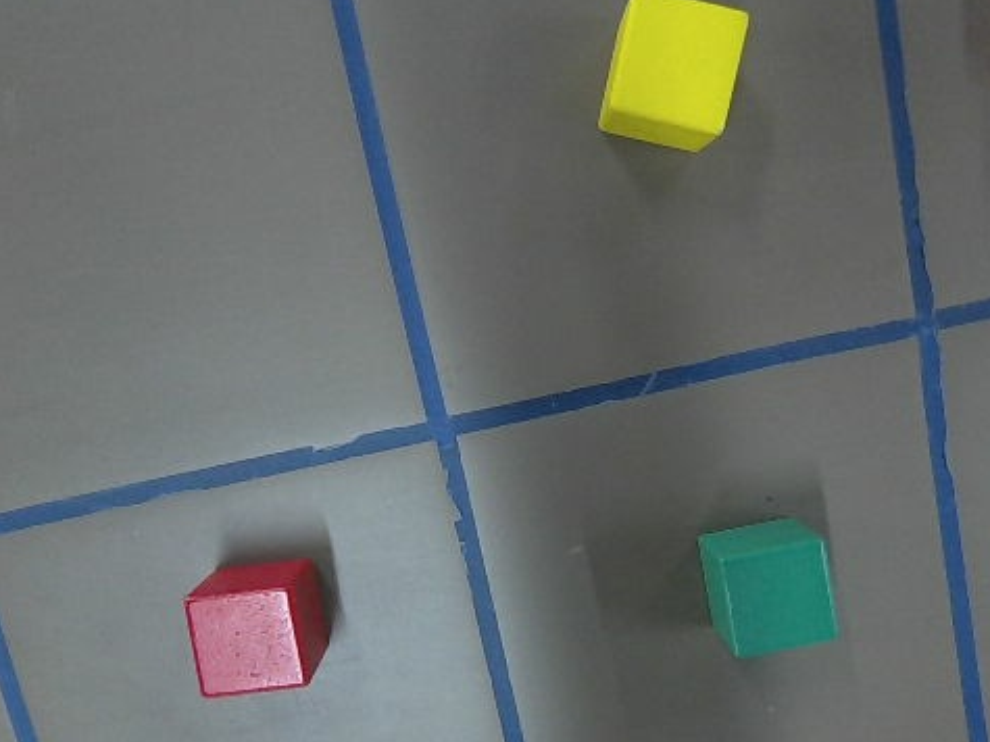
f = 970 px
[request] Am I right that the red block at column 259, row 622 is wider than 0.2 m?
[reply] No
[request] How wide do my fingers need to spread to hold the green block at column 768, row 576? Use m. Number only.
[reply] 0.056
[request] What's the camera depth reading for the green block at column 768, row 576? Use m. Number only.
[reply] 0.445
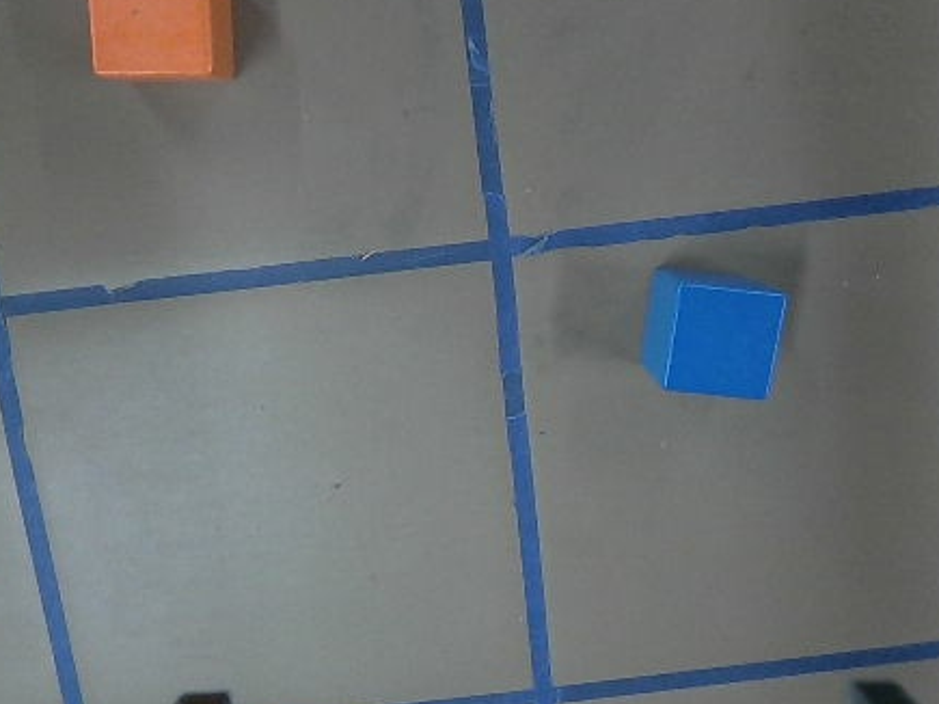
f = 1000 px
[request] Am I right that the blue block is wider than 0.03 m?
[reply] Yes
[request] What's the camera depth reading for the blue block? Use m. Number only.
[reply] 0.447
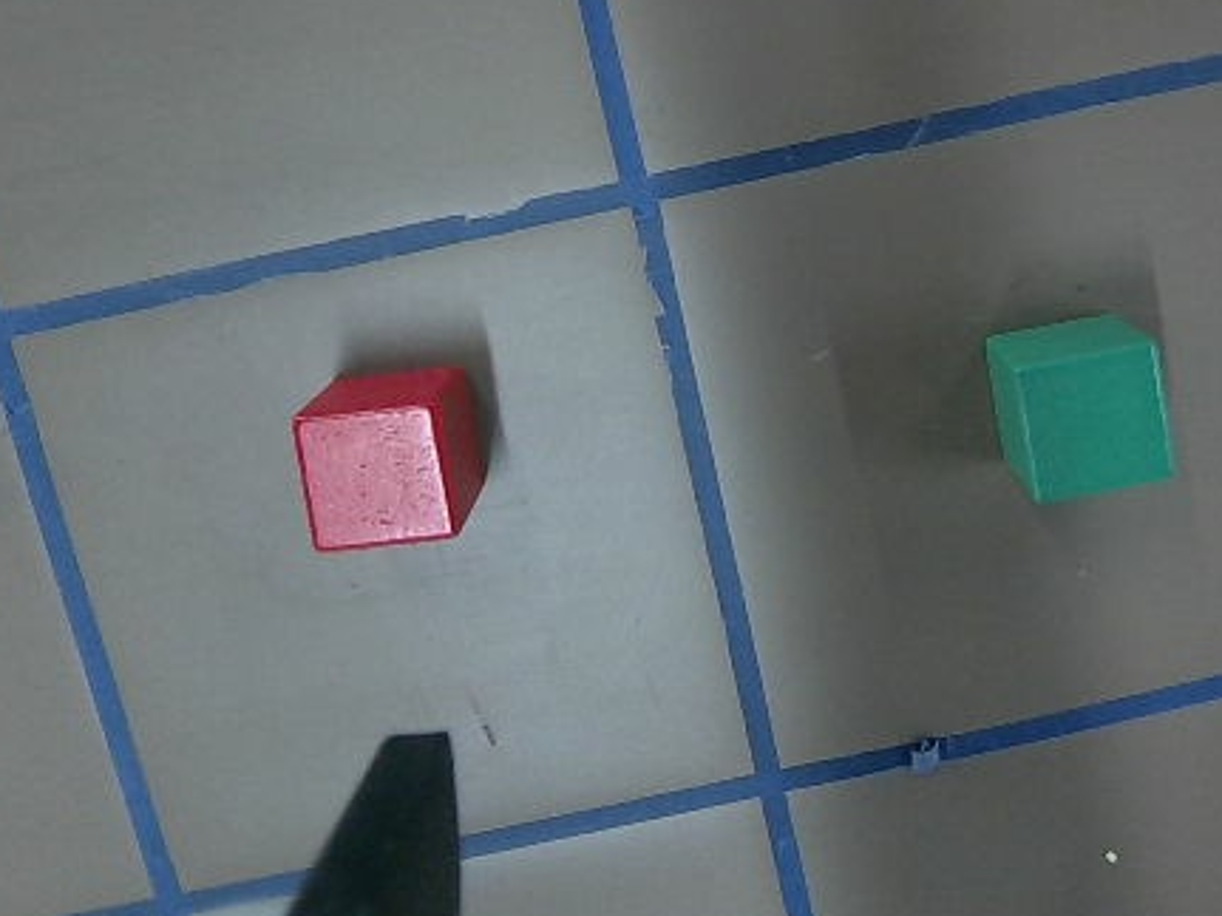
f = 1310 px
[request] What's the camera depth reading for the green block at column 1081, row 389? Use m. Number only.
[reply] 0.447
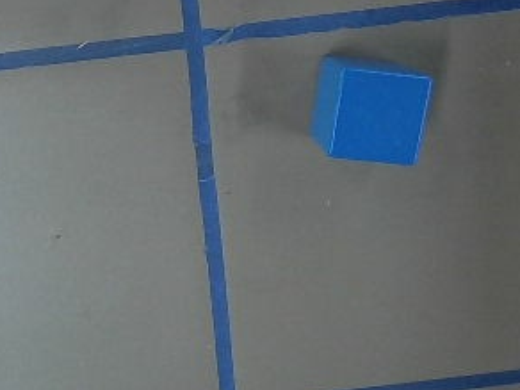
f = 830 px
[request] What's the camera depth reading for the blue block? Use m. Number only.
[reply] 0.445
